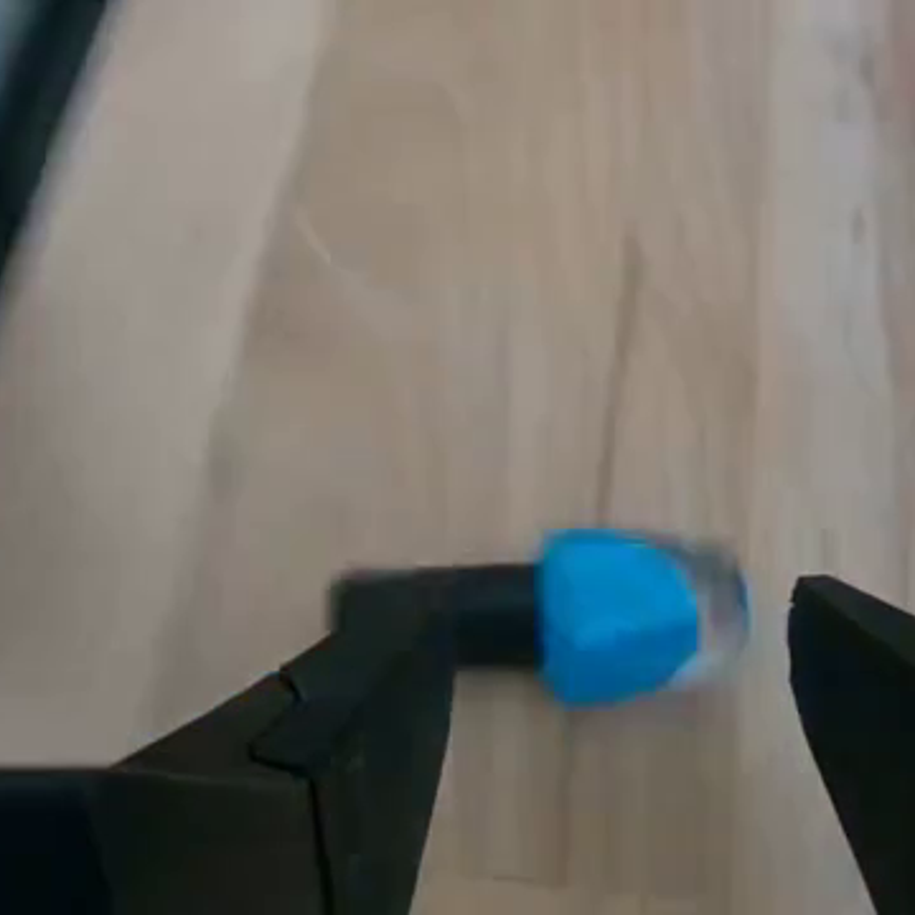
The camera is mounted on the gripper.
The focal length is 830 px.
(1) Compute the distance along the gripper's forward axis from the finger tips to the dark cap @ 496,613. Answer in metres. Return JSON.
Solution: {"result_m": 0.006}
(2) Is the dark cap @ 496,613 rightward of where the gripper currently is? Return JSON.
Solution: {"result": false}
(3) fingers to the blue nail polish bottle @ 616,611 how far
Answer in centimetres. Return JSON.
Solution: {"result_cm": 0.6}
